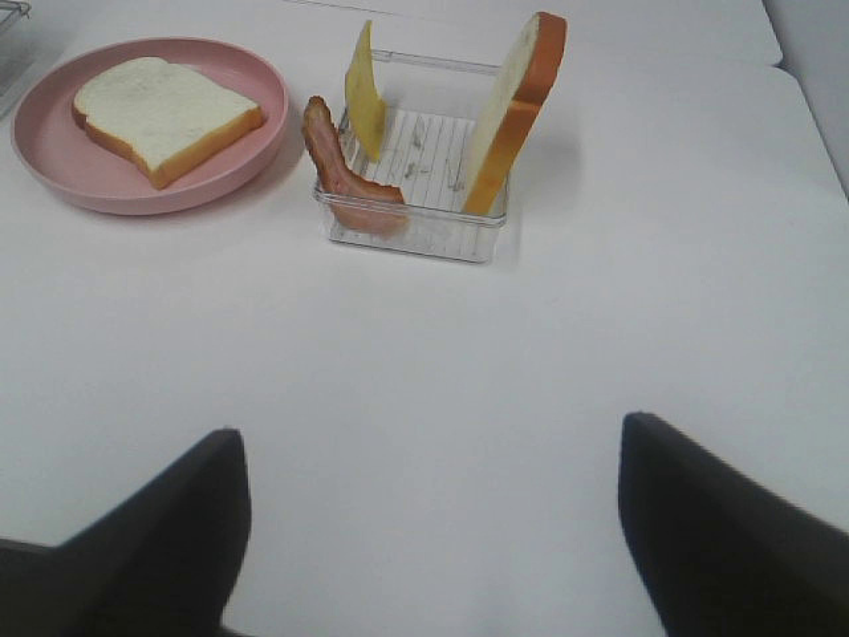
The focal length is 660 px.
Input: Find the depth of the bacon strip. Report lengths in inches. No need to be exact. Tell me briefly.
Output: 18 inches or so.
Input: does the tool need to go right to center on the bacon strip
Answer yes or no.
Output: no
